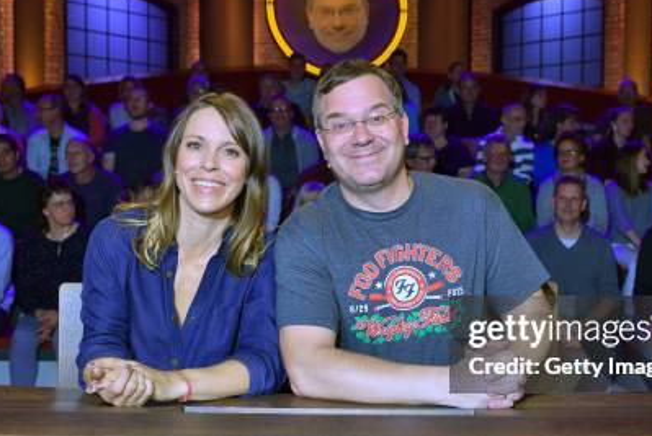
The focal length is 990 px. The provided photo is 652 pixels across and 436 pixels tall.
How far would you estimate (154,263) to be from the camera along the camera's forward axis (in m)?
1.88

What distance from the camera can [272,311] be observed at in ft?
5.90

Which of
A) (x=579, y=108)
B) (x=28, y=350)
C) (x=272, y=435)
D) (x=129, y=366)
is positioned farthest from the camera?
(x=579, y=108)

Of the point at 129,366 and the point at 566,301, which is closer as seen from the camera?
the point at 129,366

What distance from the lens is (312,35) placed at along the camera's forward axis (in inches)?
429

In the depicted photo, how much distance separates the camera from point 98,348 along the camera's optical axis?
1.81m

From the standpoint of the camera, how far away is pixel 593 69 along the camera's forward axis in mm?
12034

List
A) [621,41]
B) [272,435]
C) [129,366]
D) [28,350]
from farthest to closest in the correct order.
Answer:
[621,41] → [28,350] → [129,366] → [272,435]

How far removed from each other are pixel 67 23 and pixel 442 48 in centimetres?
461

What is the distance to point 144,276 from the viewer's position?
1.89 metres

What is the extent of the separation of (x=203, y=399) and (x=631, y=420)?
68 centimetres

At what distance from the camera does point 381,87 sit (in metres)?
1.83

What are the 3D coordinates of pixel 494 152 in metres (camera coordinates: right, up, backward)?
(0.95, 0.37, -5.54)

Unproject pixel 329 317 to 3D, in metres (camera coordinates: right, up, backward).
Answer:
(0.01, -0.17, -1.72)

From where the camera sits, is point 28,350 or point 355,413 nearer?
point 355,413

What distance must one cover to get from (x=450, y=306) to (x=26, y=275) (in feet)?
9.91

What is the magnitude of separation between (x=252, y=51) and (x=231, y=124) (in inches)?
423

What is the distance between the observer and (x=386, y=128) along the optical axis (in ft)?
5.96

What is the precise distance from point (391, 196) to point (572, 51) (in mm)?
11015

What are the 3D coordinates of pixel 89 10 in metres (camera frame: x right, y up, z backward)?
(-2.82, 2.47, -11.93)

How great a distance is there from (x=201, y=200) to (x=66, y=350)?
509 millimetres

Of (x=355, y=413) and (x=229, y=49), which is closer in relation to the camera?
(x=355, y=413)

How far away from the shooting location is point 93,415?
145 cm
